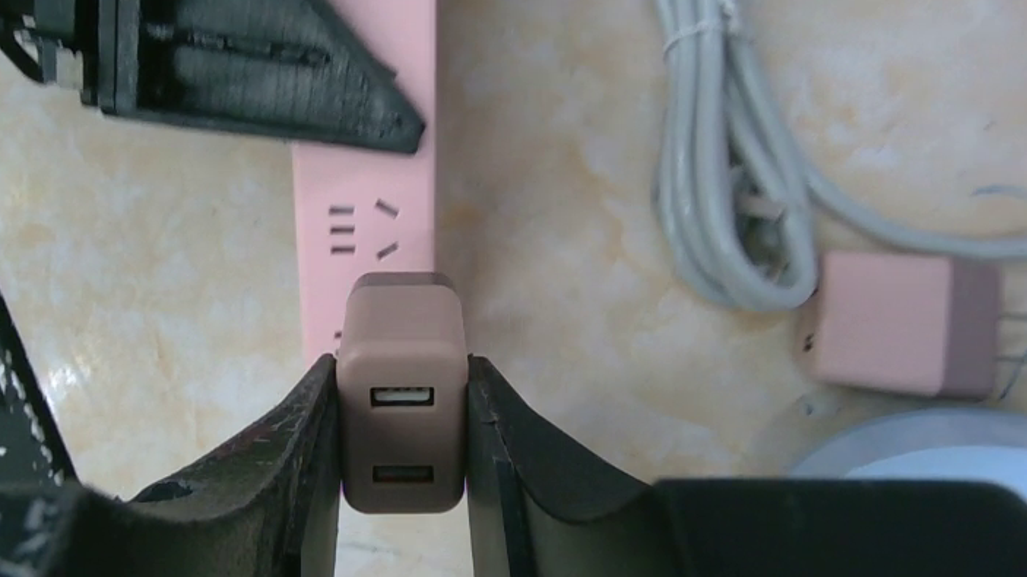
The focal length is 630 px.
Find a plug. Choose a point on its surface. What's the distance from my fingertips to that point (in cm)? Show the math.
Where the fingertips would meet: pixel (411, 367), depth ≈ 14.9 cm
Plug: pixel (899, 326), depth ≈ 18.1 cm
Forward = object depth - fingertip depth = 18.1 - 14.9 = 3.2 cm
Right of the fingertips ≈ 14.1 cm
Down from the fingertips ≈ -0.7 cm
Distance = √(forward² + right² + down²) = √(3.2² + 14.1² + (-0.7)²) = 14.5 cm
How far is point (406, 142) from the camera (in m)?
0.185
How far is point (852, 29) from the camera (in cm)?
21.9
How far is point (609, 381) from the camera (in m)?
0.227
